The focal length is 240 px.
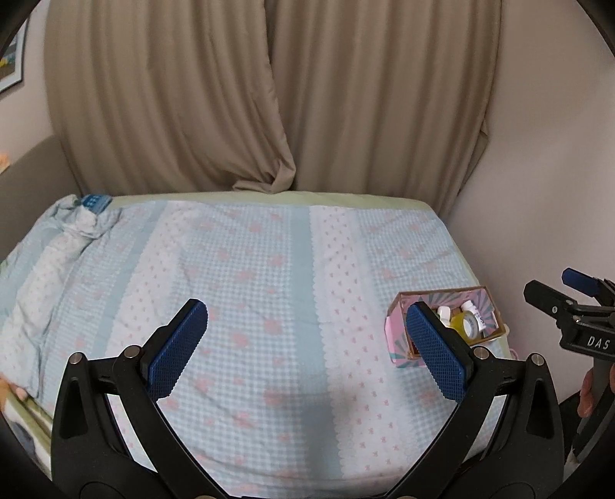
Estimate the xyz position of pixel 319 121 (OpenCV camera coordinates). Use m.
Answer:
(0.046, -0.436, 0.832)

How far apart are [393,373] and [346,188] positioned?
0.80 m

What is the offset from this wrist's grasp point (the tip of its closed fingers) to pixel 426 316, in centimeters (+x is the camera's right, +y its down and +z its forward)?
(5.4, 0.2, -3.8)

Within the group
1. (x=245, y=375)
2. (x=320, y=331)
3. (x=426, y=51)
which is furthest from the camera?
(x=426, y=51)

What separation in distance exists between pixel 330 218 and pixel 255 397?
642mm

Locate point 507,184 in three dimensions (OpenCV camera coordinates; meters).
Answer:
(0.800, -0.207, 0.677)

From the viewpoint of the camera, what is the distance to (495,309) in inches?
19.13

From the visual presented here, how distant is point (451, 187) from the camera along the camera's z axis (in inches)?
38.56

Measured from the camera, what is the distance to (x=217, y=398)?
0.40 metres

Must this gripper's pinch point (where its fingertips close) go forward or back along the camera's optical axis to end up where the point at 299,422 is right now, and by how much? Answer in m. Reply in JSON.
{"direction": "forward", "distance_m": 0.247}

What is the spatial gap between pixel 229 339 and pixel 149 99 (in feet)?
2.93

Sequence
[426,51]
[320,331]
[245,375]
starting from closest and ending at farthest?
[245,375] → [320,331] → [426,51]

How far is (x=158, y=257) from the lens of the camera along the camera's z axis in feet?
2.16

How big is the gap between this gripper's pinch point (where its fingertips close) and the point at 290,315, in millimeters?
484

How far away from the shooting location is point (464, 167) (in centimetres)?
87.4

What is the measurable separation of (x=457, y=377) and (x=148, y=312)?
687mm

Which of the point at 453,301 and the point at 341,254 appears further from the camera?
the point at 341,254

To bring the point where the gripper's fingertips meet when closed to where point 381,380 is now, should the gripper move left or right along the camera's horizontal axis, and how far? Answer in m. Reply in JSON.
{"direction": "right", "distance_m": 0.173}

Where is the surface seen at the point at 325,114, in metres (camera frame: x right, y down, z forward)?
(0.071, -0.462, 0.820)

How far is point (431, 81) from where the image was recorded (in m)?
0.72

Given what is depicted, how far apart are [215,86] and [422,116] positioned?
0.85 m

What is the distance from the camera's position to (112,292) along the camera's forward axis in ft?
1.76

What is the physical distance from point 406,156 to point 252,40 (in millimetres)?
805

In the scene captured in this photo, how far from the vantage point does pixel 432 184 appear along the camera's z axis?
40.59 inches

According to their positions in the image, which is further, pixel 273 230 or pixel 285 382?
pixel 273 230

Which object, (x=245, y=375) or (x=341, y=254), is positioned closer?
(x=245, y=375)

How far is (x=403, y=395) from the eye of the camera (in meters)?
0.42
